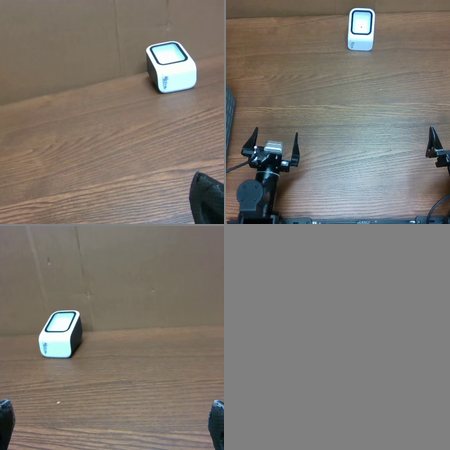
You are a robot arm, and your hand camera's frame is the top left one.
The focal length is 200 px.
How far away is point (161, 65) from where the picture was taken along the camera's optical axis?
1.634ft

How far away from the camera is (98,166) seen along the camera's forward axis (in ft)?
1.084

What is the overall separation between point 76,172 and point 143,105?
0.230 metres

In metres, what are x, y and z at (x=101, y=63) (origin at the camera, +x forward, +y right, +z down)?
(0.612, -0.033, -0.145)

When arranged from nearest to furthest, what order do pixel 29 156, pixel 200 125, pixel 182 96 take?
pixel 29 156, pixel 200 125, pixel 182 96

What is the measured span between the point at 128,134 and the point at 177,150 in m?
0.092

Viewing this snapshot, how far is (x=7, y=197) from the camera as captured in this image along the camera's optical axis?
290 mm

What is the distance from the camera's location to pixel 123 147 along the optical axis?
1.193ft

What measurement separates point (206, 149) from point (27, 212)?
28.5 cm

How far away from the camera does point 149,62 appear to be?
537 mm

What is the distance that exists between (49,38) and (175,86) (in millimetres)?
355

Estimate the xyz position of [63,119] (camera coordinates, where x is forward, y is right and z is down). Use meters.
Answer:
(0.466, -0.116, 0.018)

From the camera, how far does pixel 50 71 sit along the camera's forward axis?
0.588 metres

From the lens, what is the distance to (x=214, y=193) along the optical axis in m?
0.080

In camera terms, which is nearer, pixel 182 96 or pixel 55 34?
pixel 182 96

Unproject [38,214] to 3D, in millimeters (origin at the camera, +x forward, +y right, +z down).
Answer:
(263, -100, 141)

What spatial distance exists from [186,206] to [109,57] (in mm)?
555

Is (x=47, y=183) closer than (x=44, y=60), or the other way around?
(x=47, y=183)

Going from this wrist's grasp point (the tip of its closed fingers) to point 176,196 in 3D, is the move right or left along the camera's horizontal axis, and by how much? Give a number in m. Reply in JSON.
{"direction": "right", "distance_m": 0.098}

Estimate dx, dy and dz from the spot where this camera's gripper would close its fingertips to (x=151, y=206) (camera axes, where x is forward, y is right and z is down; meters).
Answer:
(0.170, 0.065, 0.085)

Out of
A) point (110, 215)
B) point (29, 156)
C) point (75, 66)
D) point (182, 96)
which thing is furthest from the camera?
point (75, 66)

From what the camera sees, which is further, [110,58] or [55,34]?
[110,58]

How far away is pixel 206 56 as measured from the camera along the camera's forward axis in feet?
2.218

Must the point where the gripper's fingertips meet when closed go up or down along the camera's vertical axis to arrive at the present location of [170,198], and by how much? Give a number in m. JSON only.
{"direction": "down", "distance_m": 0.077}

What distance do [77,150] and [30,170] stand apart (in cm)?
8.9

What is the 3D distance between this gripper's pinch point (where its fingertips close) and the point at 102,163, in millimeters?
245

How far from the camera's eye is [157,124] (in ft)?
1.341
